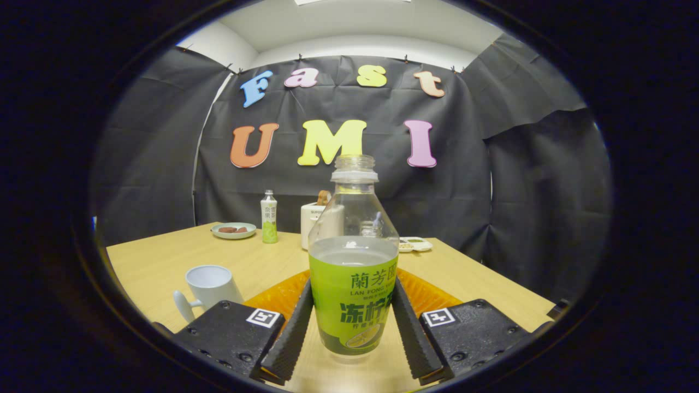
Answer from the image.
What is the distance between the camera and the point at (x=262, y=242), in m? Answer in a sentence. The point at (x=262, y=242) sits 0.586 m from the camera.
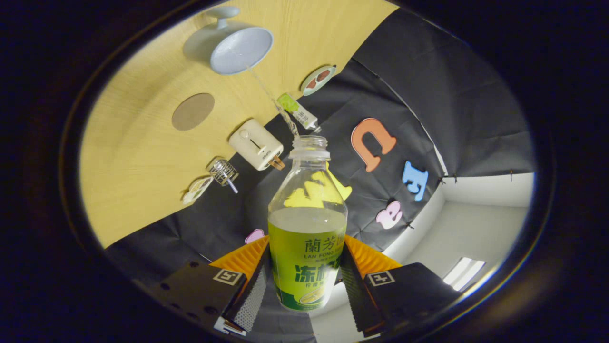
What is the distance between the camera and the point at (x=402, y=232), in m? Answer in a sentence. The point at (x=402, y=232) sits 1.102 m from the camera.
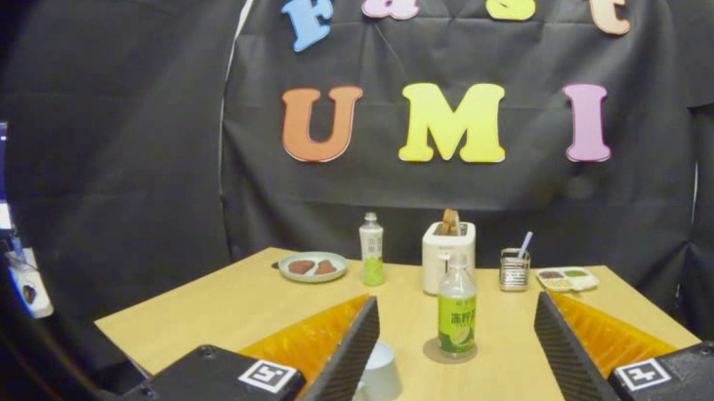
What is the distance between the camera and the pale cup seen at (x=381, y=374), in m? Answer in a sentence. The pale cup seen at (x=381, y=374) sits 0.358 m from the camera.
